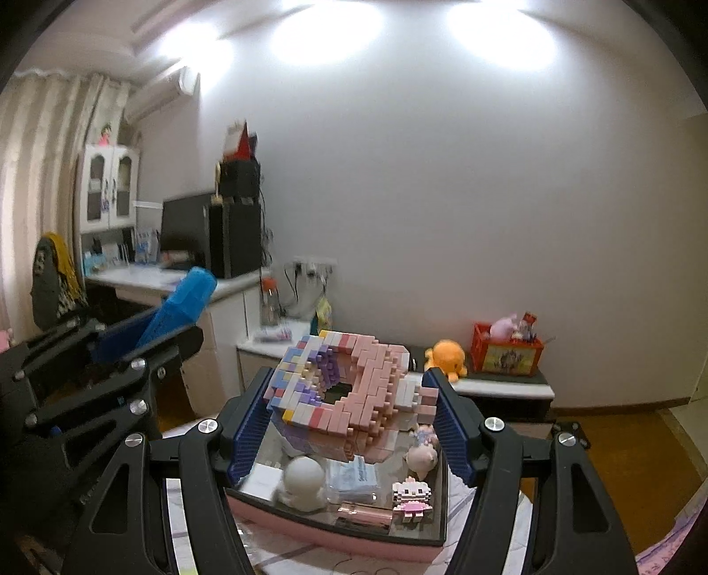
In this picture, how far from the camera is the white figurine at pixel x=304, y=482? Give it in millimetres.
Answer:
221
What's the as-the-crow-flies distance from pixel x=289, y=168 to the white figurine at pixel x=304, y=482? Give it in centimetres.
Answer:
141.0
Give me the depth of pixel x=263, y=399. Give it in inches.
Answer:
3.6
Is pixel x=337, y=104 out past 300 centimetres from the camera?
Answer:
No.
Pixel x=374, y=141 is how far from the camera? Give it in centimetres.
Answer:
114.7
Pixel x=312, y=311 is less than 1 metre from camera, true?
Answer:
No.
